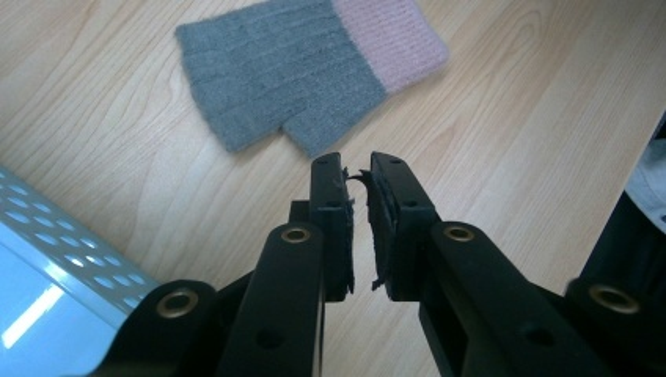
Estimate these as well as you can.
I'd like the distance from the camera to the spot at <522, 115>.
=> approx. 236 millimetres
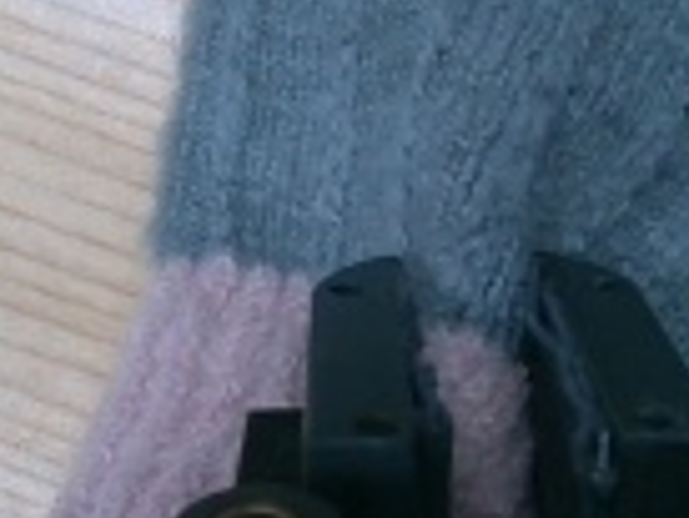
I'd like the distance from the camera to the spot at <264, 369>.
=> approx. 103 millimetres
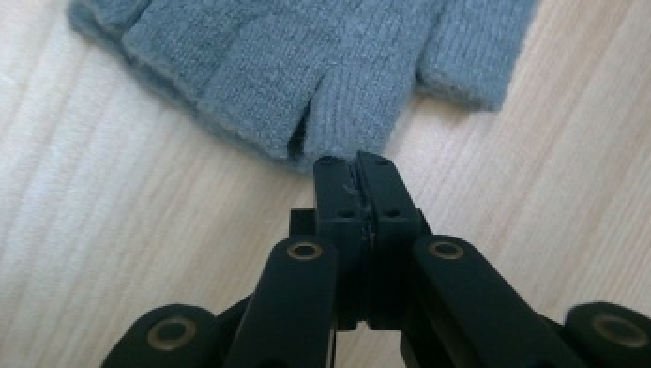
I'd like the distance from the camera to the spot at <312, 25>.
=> approx. 117 millimetres
